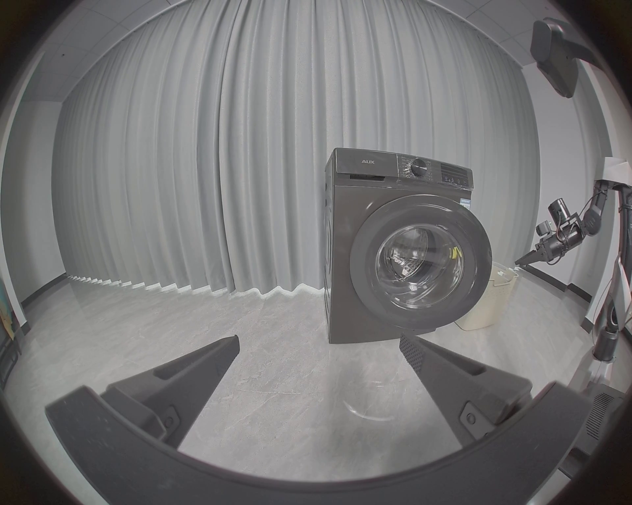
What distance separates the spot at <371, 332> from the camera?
737 millimetres

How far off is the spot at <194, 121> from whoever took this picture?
790 millimetres

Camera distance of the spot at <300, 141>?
924 millimetres

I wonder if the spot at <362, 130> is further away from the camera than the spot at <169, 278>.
no

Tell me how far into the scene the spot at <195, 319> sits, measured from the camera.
897 millimetres

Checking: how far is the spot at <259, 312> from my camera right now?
1013 millimetres

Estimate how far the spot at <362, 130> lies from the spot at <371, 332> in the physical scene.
1155 millimetres

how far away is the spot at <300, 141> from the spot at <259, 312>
1085 millimetres

